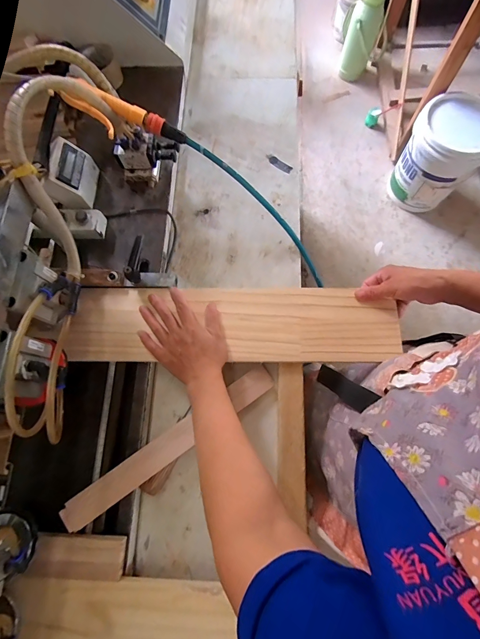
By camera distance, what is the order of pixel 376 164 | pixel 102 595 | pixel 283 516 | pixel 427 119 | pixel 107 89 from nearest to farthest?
pixel 283 516, pixel 102 595, pixel 107 89, pixel 427 119, pixel 376 164

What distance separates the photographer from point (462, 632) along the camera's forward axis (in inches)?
5.52

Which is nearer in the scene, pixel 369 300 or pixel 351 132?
pixel 369 300

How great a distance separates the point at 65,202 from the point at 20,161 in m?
0.184

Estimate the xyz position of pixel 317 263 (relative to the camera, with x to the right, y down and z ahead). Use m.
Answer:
(0.335, -0.241, 1.350)

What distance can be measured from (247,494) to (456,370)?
0.217m

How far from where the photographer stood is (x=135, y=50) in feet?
2.101

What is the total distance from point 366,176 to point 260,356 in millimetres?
1433

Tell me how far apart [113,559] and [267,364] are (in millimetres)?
334

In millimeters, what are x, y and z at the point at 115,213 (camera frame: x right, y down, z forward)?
(-227, -193, 572)

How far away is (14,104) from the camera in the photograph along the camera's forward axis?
361 millimetres

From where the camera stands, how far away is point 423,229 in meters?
1.431

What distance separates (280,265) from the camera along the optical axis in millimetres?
560

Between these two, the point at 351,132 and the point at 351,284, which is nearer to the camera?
the point at 351,284

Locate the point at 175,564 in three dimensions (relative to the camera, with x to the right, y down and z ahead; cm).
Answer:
(-9.1, 34.6, 44.7)

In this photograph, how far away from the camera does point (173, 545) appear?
0.454 metres

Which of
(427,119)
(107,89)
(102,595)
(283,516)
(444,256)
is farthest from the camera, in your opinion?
(444,256)

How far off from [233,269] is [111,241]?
0.734 feet

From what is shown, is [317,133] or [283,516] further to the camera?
[317,133]

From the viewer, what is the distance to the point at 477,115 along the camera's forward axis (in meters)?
1.200

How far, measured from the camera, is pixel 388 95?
1.550 meters

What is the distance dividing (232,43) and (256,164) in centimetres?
34.7

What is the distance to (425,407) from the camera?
24.4 centimetres
